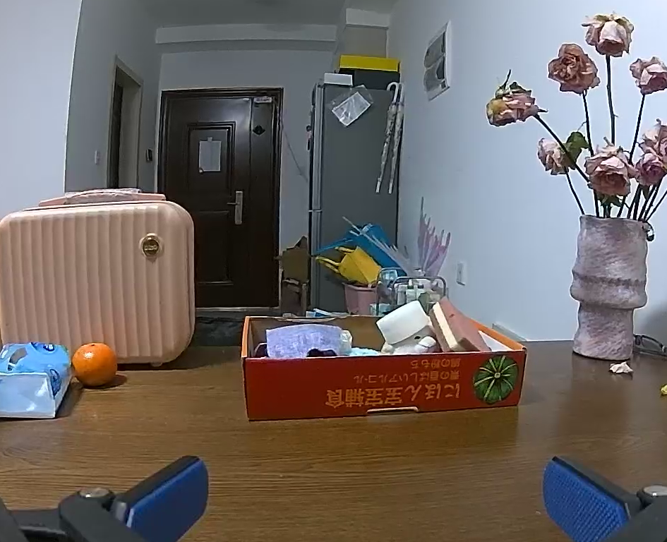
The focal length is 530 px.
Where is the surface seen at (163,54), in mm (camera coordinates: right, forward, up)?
(-1681, 4703, 2144)

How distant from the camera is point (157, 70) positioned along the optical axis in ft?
15.408

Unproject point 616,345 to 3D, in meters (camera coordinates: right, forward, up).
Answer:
(0.476, 0.794, -0.117)

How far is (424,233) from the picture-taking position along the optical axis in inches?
109.70

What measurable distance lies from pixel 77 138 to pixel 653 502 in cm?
329.1

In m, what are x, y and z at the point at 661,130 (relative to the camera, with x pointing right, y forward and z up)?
(0.482, 0.661, 0.226)

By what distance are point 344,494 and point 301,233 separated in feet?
15.659

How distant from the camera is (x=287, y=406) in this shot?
55.9cm

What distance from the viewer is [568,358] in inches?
32.05

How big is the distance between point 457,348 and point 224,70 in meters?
4.847

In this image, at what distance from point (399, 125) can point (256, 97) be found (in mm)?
2122

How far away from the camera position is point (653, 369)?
0.746 meters

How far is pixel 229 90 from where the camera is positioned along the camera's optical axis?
4.867 meters

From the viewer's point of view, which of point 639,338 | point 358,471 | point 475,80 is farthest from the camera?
point 475,80

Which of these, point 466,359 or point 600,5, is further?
point 600,5

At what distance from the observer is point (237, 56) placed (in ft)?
15.770

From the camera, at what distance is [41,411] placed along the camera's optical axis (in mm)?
529

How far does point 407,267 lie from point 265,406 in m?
2.358

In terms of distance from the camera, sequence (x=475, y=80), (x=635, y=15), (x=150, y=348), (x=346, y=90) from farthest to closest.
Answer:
(x=346, y=90) → (x=475, y=80) → (x=635, y=15) → (x=150, y=348)

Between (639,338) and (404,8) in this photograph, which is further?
(404,8)

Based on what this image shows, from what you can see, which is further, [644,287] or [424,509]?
[644,287]

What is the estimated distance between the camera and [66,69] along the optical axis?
2600mm

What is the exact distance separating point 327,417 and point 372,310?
231.3cm
